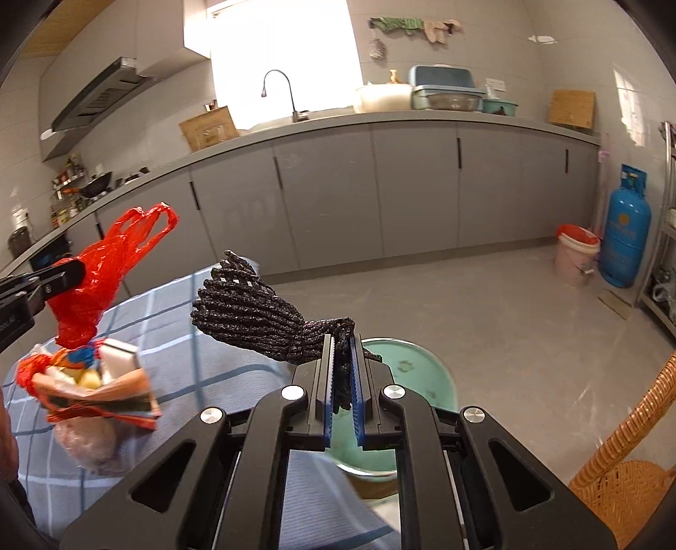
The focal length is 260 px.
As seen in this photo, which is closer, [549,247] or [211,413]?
[211,413]

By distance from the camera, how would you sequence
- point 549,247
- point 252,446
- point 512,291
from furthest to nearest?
point 549,247 → point 512,291 → point 252,446

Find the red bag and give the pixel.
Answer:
(97, 271)

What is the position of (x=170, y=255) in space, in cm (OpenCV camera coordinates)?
(-93.7, -12.6, 123.8)

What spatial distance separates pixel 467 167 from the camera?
1052 millimetres

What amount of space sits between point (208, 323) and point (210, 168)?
114.9cm

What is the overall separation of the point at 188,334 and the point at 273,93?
5.075 feet

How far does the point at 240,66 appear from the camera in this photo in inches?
46.29

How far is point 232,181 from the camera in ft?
3.489

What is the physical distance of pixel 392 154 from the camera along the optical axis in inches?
40.59

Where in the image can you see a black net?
(249,313)

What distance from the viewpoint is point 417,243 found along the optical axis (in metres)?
1.262

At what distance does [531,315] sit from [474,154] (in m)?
0.776

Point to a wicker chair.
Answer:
(625, 466)

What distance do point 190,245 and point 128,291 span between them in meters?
0.712

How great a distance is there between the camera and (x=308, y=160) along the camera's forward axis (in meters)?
1.037

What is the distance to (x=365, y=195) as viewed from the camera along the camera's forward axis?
3.701ft

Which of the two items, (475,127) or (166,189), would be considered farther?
(166,189)

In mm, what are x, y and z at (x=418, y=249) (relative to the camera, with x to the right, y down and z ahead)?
(404, -146, 1281)

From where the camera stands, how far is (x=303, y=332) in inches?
5.45

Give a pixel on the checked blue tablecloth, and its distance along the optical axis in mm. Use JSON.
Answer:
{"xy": [237, 381], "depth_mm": 254}
